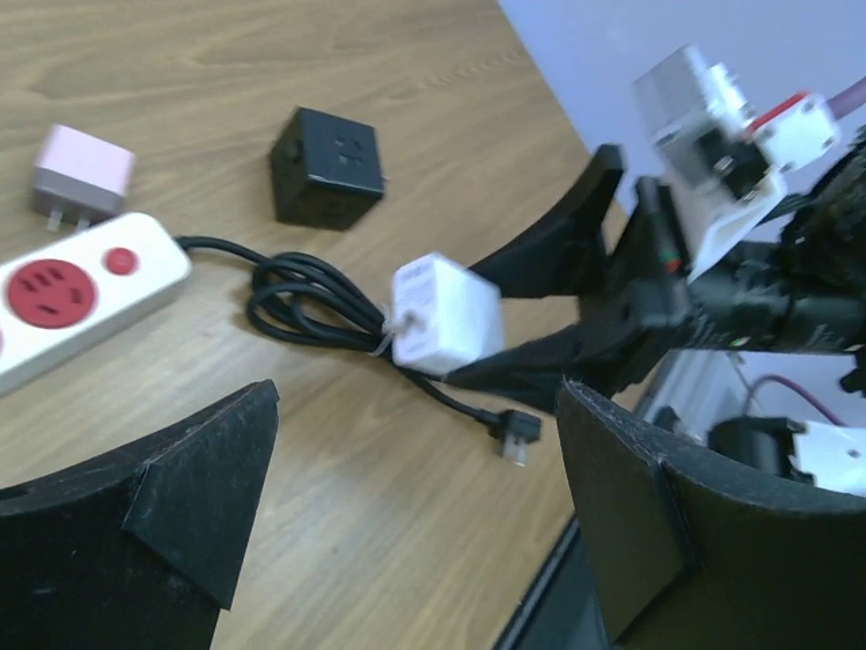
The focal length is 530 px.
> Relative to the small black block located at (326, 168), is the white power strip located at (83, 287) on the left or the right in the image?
left
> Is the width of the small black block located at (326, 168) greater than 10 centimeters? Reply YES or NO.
NO.
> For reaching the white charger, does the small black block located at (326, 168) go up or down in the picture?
down
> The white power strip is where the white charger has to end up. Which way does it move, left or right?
left
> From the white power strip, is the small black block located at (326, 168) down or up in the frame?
up
